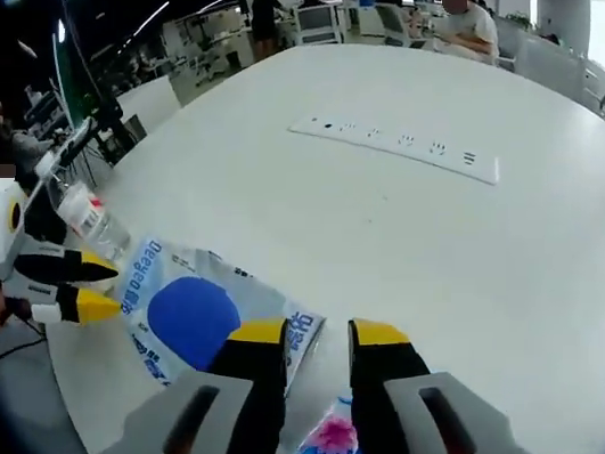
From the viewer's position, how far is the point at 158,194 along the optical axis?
325mm

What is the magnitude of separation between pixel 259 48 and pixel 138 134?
2.285 meters

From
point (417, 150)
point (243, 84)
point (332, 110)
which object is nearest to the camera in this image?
point (417, 150)

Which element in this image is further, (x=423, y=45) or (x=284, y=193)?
(x=423, y=45)

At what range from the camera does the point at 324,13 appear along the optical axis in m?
1.860

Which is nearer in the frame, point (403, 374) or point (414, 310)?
point (403, 374)

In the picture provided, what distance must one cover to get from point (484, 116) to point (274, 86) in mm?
450

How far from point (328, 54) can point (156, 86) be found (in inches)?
62.79

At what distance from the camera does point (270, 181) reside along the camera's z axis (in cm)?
27.6

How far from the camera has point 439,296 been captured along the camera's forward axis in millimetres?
158

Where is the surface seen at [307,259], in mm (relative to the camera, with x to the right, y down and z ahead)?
(4, 28, 205)

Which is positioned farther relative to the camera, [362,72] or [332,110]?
[362,72]

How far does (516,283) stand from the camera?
5.45 inches

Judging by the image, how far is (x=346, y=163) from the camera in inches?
10.51

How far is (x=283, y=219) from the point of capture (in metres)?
0.238

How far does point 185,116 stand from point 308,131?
0.393 m

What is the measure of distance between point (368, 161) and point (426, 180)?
71mm

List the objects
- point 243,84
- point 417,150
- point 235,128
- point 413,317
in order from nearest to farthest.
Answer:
point 413,317 < point 417,150 < point 235,128 < point 243,84

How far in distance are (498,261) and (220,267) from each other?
244 mm

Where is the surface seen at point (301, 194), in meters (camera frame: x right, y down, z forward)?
(-0.001, -0.034, 0.253)

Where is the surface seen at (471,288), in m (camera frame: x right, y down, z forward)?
(0.132, 0.051, 0.152)

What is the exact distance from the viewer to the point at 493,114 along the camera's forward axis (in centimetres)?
27.6

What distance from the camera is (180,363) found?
16.3 centimetres
